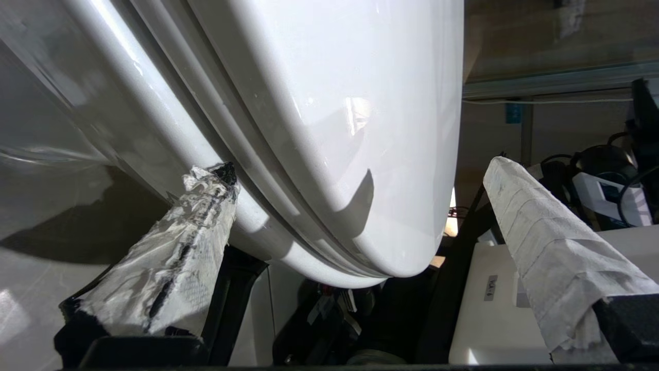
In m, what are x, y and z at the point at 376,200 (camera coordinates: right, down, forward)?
(0.023, 0.005, 0.170)

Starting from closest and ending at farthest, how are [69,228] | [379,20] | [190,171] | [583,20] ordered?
[190,171], [379,20], [69,228], [583,20]

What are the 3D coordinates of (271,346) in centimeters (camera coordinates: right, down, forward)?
(-7.7, 19.5, 42.0)

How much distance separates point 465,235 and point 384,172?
0.360 meters

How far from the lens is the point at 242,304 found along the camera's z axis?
37.8 cm

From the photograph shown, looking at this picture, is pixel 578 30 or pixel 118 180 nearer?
pixel 118 180

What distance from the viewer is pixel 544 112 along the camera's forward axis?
3.424ft

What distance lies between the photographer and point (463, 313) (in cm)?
36.2

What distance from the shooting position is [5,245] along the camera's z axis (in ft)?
1.292

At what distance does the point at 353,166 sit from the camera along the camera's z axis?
0.145 meters

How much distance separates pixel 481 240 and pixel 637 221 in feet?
0.810

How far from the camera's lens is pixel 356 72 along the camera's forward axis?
0.141 m

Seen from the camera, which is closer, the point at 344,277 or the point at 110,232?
the point at 344,277

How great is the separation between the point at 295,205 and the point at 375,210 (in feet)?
0.154

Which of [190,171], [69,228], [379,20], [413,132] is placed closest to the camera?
[190,171]

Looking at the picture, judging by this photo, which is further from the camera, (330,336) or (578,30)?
(578,30)

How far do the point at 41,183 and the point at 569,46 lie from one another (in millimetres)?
1402

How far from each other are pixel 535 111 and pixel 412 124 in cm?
105.3

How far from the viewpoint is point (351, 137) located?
14.1cm

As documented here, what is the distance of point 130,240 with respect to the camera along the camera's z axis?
50.8 centimetres

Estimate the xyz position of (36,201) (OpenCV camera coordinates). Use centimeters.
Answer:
(-37.5, 1.3, 41.8)

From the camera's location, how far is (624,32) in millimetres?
1073

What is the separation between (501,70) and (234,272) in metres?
1.102
